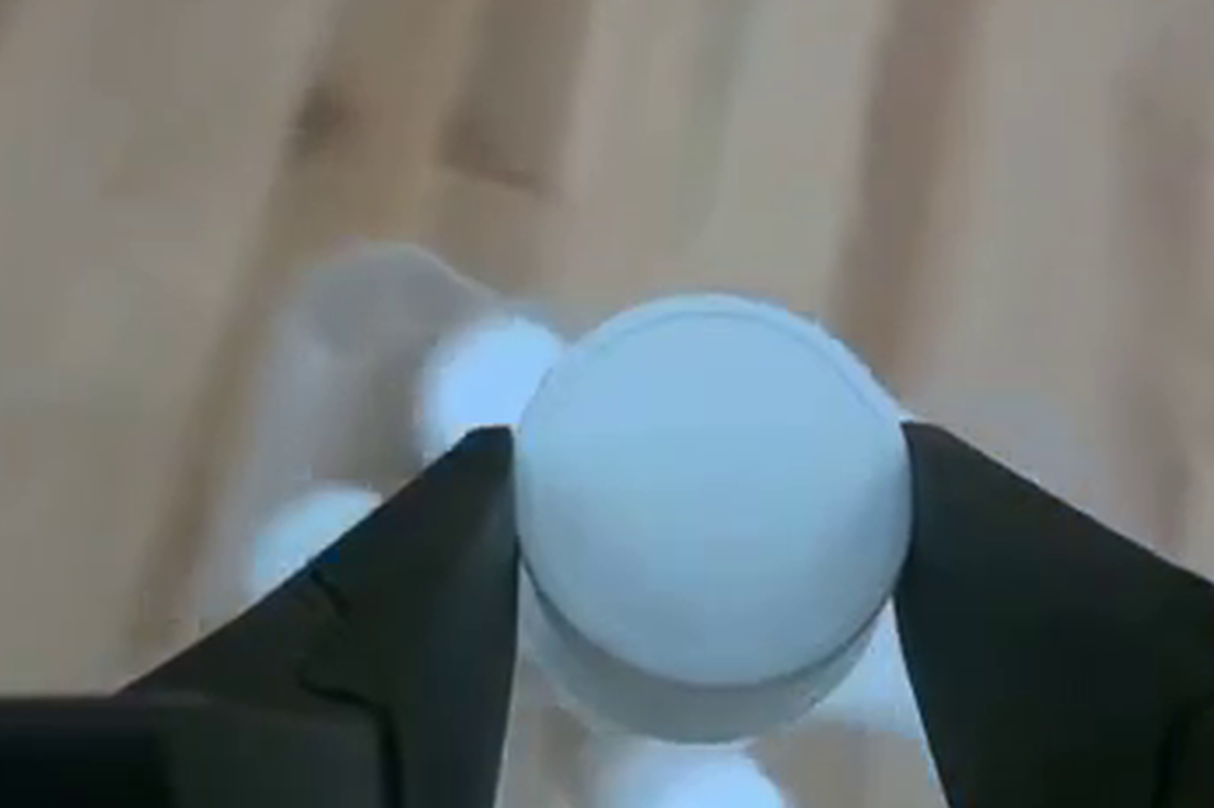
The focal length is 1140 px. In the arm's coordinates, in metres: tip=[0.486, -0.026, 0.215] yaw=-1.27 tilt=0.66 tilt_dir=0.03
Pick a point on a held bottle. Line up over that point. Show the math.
Held bottle: pixel (711, 508)
Where the gripper would land: (702, 470)
Gap right in the image ≈ -0.003 m
Gap up in the image ≈ -0.004 m
Image right, in the arm's axes = (cos(yaw), sin(yaw)) = (cos(-1.27), sin(-1.27)) = (0.296, -0.955)
Image up, in the arm's axes = (-sin(yaw), cos(yaw)) = (0.955, 0.296)
Move = gap right · image right + gap up · image up = -0.003 · (0.296, -0.955) + (-0.004) · (0.955, 0.296) = (-0.005, 0.002) m
New position = tip + move = (0.486, -0.026) + (-0.005, 0.002) = (0.481, -0.024) m
Distance to move = √((-0.005)² + 0.002²) = 0.005 m
Already lined up (within 0.02 m)? 0.005 < 0.02, so yes
